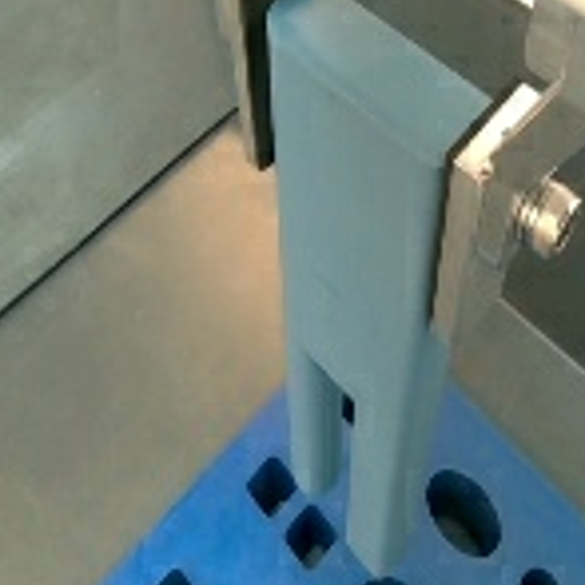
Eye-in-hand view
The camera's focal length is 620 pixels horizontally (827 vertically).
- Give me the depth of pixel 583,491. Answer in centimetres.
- 38.7 cm, roughly.
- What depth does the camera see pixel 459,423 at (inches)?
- 14.4 in from the camera.
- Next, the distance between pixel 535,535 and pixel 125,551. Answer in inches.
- Roughly 9.9 in in a straight line.
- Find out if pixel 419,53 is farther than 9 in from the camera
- No
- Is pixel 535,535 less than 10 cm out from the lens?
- No
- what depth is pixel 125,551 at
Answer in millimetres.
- 397 mm from the camera.
